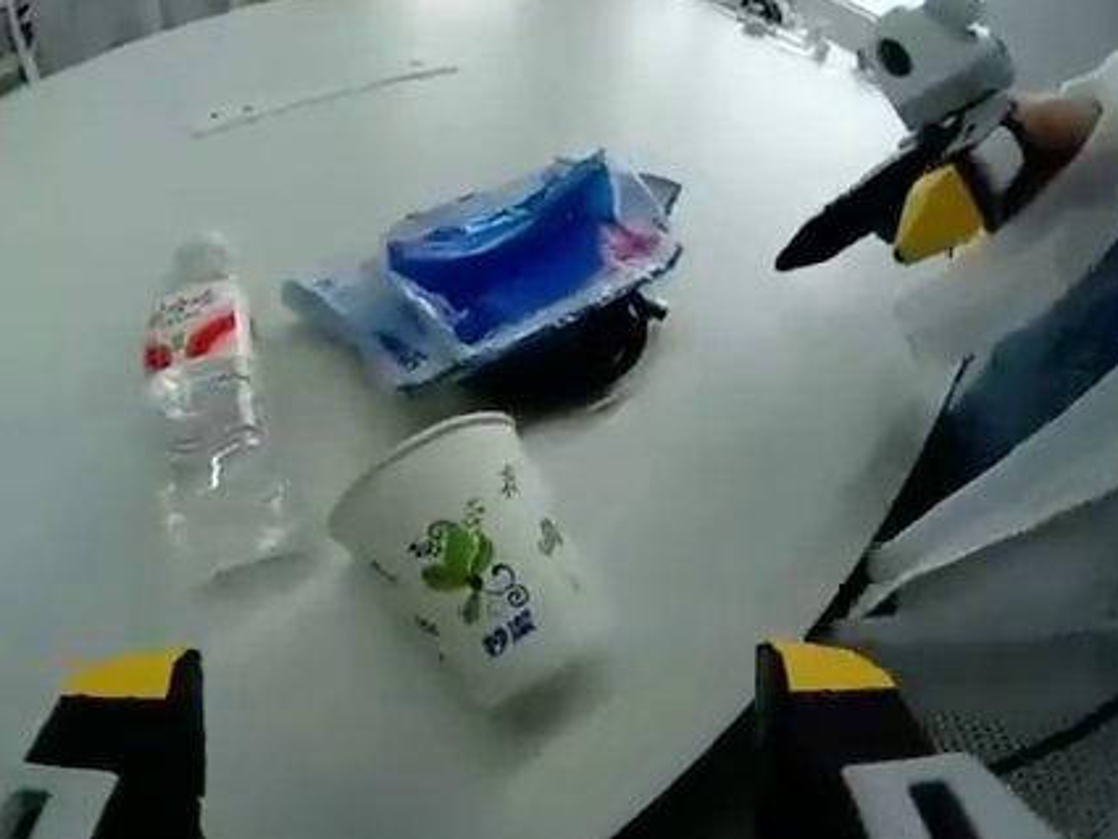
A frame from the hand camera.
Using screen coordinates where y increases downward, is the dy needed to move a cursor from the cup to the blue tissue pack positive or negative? negative
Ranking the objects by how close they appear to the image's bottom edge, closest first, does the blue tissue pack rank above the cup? no
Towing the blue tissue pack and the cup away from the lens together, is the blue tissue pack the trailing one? no
